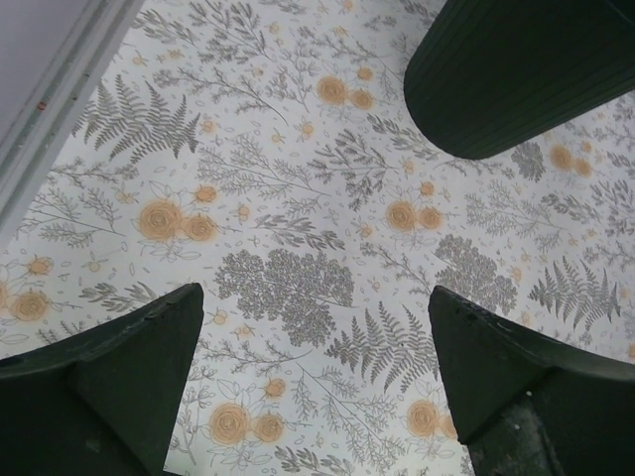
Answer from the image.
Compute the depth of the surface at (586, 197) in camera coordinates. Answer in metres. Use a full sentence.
Measured from the camera, the surface at (586, 197) is 0.569 metres away.
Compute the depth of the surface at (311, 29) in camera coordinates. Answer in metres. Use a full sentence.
Measured from the camera, the surface at (311, 29) is 0.503 metres away.
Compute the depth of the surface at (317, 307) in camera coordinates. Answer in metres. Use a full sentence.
Measured from the camera, the surface at (317, 307) is 0.433 metres away.
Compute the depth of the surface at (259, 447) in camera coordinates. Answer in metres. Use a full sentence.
Measured from the camera, the surface at (259, 447) is 0.389 metres away.
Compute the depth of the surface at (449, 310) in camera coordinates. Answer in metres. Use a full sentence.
Measured from the camera, the surface at (449, 310) is 0.123 metres away.
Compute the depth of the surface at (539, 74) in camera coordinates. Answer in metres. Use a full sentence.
Measured from the camera, the surface at (539, 74) is 0.344 metres away.
